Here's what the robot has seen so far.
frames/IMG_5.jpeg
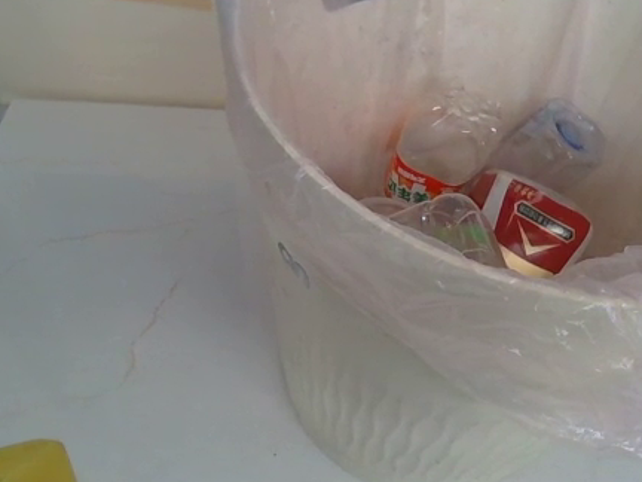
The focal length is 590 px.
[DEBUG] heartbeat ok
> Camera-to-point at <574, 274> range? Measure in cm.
17.8cm.
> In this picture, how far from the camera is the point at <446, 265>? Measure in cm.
16.2cm.
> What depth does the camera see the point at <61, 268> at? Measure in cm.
50.8cm.
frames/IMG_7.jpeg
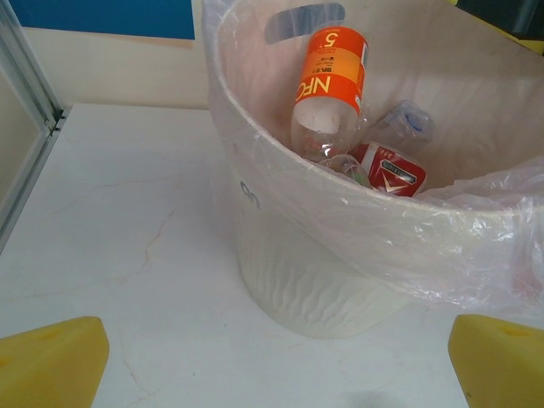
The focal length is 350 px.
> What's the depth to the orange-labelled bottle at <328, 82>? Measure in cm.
28.8cm.
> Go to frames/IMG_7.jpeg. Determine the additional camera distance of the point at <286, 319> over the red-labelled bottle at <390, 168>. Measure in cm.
7.2cm.
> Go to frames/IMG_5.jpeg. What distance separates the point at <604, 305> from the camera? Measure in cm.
15.3cm.
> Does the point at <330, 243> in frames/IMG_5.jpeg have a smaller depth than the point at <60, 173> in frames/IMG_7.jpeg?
Yes.
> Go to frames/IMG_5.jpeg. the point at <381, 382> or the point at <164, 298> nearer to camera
The point at <381, 382>.
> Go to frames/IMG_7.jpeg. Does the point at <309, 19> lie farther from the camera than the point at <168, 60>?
No.
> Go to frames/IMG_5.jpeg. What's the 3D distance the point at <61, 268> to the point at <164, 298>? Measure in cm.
9.4cm.
